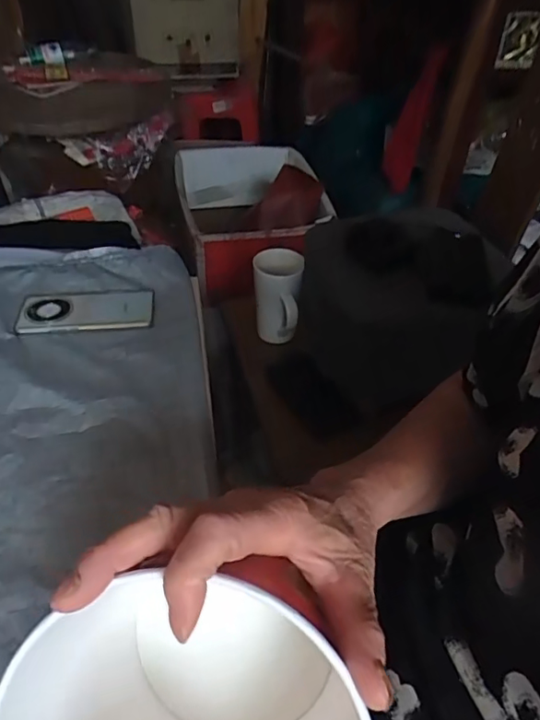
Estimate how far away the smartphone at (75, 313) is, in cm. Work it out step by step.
Edges: (17, 316), (153, 309)
True span across the line of sight ~ 17.3 cm
Span in pixels = sqrt((153 - 17)**2 + (316 - 309)**2) = 136 px
Focal length ~ 530 px
Depth = focal length * true span / span in pixels = 530 * 17.3 / 136 = 67.4 cm
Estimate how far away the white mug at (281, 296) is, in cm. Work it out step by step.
Edges: (278, 247), (278, 344)
True span across the line of sight ~ 16.5 cm
Span in pixels = 344 - 247 = 97 px
Depth = focal length * true span / span in pixels = 530 * 16.5 / 97 = 90.2 cm
